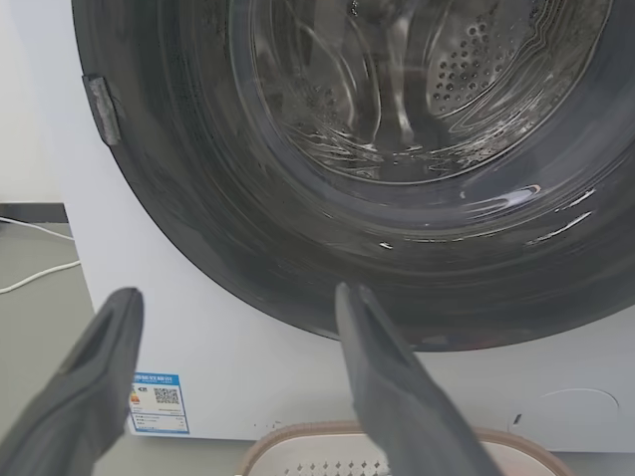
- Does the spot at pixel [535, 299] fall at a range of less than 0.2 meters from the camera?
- No
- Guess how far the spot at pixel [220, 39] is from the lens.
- Maybe 345 millimeters.
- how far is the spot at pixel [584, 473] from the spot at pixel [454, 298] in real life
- It comes to 370 millimeters.
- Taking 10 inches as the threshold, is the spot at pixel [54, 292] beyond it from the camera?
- Yes
